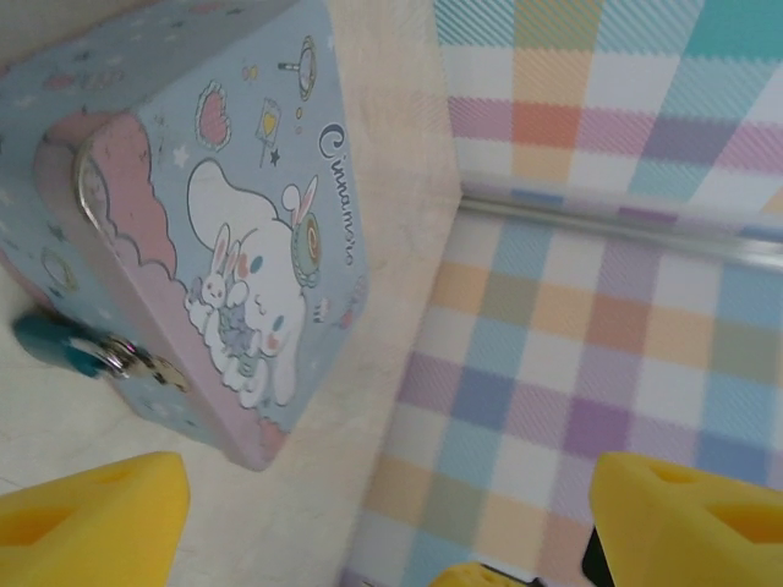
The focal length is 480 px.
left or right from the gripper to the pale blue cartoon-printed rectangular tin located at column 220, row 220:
Left.
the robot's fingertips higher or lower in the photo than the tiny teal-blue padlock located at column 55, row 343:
Lower.
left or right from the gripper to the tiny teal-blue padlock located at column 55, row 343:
Left.
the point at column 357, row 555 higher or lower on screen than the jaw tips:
Lower.
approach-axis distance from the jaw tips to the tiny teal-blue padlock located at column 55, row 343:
8 cm.
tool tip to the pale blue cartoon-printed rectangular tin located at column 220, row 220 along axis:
8 cm.
